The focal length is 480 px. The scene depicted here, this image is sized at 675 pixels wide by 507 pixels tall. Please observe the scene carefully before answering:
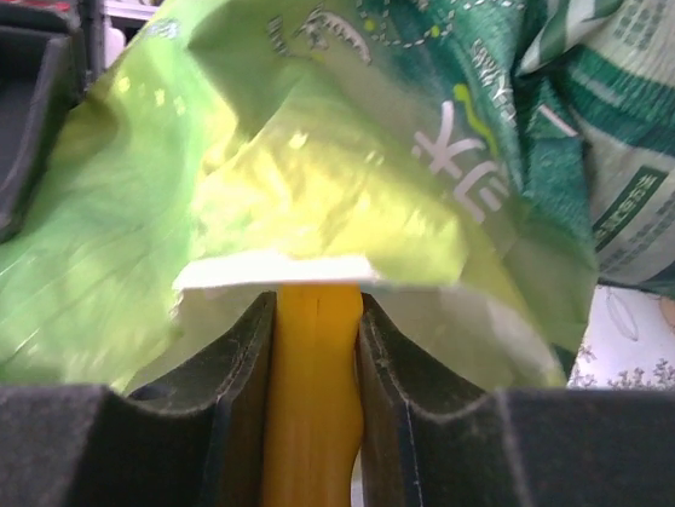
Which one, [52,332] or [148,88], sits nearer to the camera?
[52,332]

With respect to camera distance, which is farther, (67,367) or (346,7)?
(346,7)

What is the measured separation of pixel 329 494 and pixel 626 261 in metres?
0.11

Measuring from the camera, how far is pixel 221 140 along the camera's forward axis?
100 millimetres

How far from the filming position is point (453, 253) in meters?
0.09

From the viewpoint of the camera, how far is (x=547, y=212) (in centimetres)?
12.7

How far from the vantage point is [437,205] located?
3.61 inches

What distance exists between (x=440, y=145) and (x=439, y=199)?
35 millimetres

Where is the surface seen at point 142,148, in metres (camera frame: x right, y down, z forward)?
(-0.052, -0.028, 0.124)

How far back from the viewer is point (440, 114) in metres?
0.12

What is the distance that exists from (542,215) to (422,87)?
47mm

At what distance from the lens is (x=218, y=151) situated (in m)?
0.10

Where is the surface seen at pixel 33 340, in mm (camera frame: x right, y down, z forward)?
(-63, 18, 95)

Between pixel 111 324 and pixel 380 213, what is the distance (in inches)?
2.39

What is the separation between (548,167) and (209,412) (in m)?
0.10

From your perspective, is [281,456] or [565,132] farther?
[565,132]

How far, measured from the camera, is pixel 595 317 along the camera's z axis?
202 mm

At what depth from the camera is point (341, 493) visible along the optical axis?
0.324 ft

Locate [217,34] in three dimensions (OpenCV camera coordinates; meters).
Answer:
(-0.028, -0.050, 0.107)

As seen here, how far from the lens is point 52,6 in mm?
154
